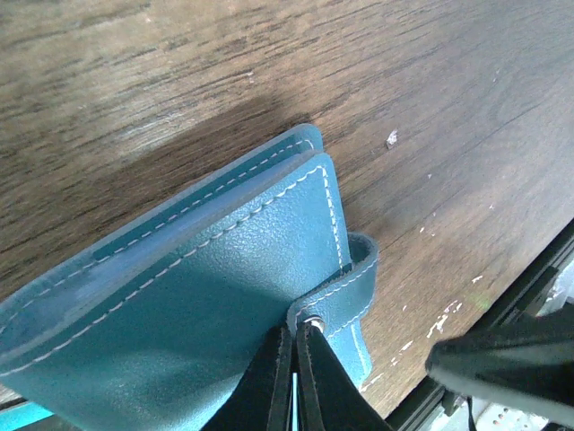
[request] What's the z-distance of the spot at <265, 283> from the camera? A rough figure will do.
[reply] The spot at <265, 283> sits about 0.08m away.
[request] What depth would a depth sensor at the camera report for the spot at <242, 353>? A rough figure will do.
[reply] It's about 0.08m away.
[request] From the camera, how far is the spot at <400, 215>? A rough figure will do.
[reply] 0.12m, roughly.
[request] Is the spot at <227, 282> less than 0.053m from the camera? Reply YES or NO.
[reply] NO.
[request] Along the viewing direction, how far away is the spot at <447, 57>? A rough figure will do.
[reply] Around 0.10m.
